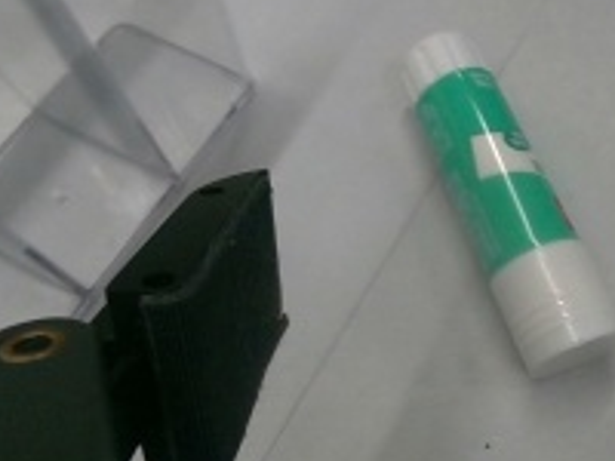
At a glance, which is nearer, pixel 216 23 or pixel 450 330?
pixel 450 330

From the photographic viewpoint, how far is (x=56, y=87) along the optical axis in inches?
6.20

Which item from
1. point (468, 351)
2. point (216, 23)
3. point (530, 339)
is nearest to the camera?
point (530, 339)

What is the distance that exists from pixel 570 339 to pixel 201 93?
4.89 inches

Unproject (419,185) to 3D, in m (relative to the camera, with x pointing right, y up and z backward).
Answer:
(0.033, 0.013, -0.194)

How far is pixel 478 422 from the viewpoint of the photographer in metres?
0.160

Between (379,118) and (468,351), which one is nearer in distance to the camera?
(468,351)

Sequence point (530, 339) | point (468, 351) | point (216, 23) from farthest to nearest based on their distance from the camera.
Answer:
1. point (216, 23)
2. point (468, 351)
3. point (530, 339)

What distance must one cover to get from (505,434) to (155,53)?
0.129 m

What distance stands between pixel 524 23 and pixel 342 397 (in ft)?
0.443

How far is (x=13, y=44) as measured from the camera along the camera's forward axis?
143mm

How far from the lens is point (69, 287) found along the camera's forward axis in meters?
0.199

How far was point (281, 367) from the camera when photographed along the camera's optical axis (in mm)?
177

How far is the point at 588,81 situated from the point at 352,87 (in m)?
0.074

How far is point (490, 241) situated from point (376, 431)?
56 mm

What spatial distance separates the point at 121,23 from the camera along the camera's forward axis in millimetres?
164

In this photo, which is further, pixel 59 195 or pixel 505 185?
pixel 59 195

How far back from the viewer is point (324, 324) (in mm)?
180

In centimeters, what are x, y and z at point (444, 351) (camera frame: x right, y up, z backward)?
(3.6, -3.2, -17.0)

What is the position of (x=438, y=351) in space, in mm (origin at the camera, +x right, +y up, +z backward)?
(35, -32, -171)

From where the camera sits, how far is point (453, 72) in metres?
0.180

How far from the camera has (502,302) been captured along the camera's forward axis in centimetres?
15.8

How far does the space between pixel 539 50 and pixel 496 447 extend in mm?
126
